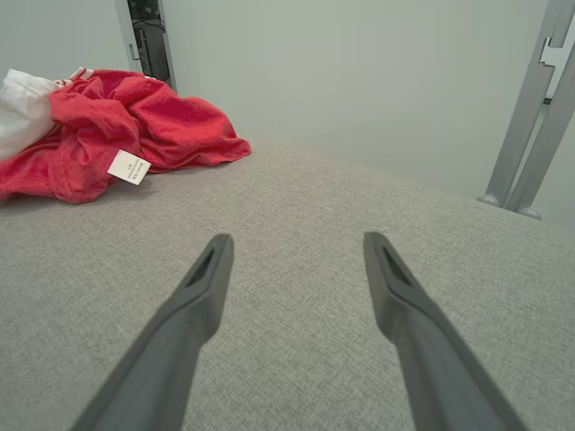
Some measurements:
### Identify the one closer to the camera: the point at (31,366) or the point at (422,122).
the point at (31,366)

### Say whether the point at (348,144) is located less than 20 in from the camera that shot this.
nope

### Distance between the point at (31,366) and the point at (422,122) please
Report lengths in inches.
about 26.3 in

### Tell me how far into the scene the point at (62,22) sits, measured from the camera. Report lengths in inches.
about 26.7 in

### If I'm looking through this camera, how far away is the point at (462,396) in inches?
about 2.3 in

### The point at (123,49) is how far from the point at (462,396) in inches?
about 37.7 in

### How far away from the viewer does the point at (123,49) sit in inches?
about 31.2 in

